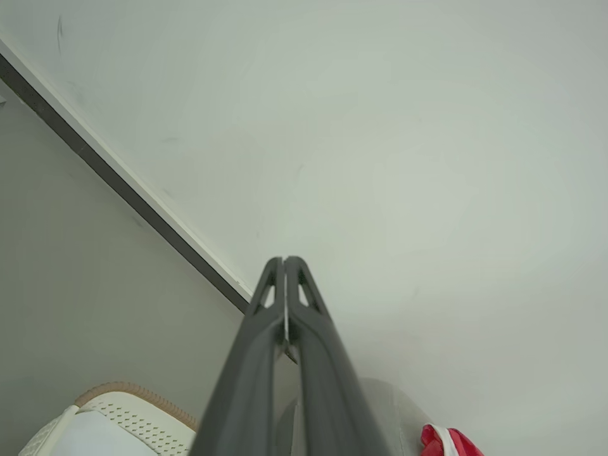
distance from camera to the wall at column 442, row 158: 0.617 meters
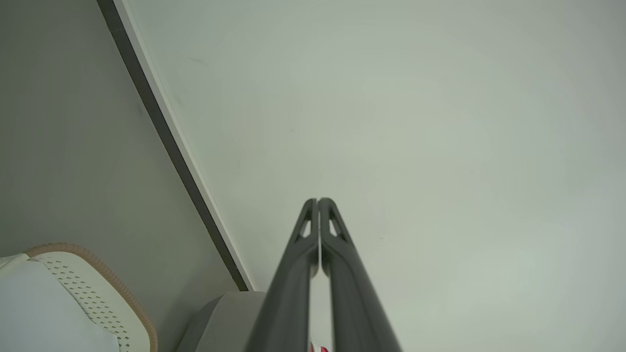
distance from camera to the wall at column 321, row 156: 0.667 meters
